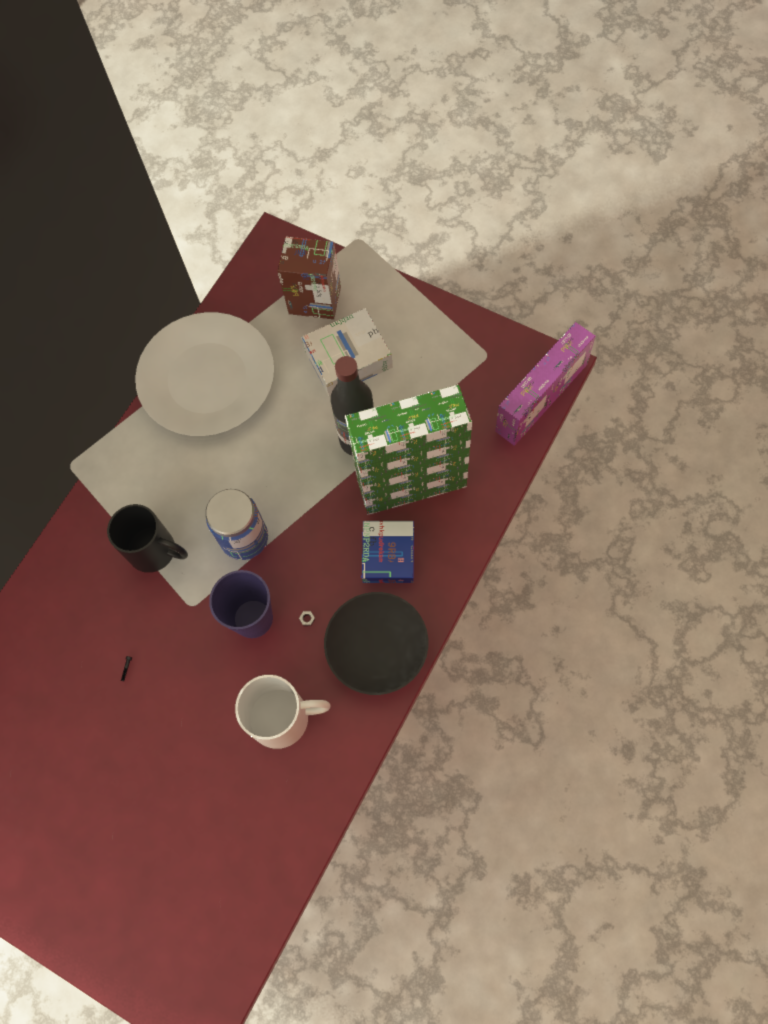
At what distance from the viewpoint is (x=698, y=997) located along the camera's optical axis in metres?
1.86

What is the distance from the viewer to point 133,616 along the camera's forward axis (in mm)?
1423

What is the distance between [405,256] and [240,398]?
1.10m

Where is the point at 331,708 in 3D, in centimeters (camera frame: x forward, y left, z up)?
(136.2, 7.4, -27.6)

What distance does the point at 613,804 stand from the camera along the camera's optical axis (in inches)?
78.53

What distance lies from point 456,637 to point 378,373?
79.0cm

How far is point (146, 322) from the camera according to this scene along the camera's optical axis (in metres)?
2.01

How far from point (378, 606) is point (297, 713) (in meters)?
0.21

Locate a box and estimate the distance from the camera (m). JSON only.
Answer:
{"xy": [347, 341], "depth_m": 1.518}

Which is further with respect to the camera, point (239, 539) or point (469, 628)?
point (469, 628)

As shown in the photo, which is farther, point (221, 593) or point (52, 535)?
point (52, 535)

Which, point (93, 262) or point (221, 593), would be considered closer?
point (221, 593)

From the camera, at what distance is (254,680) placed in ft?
4.21

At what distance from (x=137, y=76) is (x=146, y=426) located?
1.66 m

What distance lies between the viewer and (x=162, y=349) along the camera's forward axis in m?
1.56

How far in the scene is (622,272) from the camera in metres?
2.44

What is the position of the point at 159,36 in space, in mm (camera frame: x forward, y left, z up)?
(2786, 645, 1365)

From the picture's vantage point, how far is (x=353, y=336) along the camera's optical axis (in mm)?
1521
